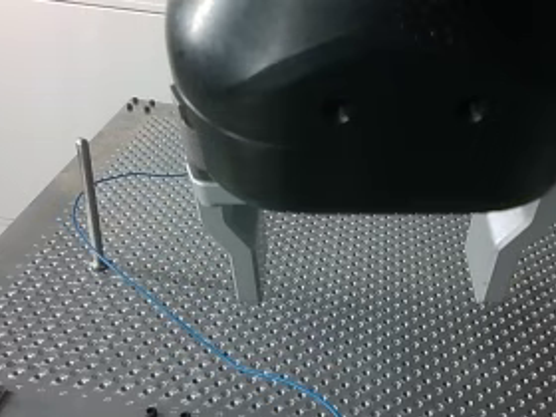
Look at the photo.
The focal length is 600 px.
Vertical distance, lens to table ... 17.1 in.
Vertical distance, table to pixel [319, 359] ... 0.0 in.
